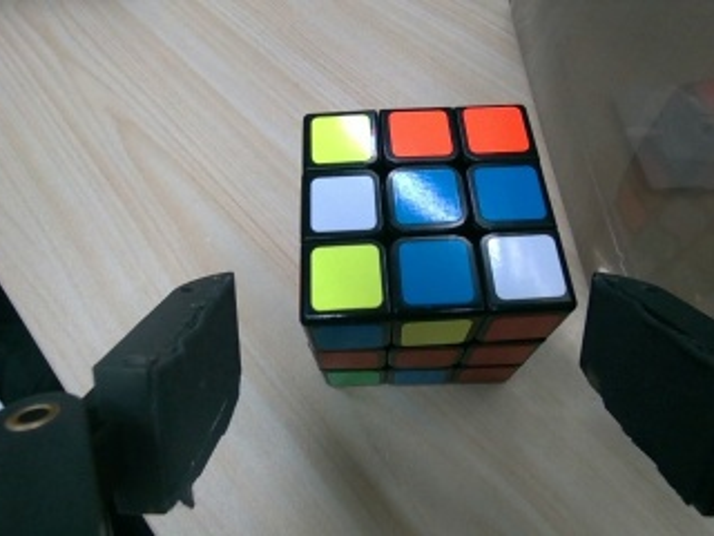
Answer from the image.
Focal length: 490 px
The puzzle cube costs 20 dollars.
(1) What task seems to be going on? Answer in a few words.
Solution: Picking up a puzzle cube
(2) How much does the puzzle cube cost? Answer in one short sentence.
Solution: The puzzle cube costs 20 dollars.
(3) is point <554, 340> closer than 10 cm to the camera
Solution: nope
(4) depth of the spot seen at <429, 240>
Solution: 10.4 cm
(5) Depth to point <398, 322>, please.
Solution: 9.9 cm
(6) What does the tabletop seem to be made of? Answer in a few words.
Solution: Light wood or wood laminate
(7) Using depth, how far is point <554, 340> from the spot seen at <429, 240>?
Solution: 7.1 cm
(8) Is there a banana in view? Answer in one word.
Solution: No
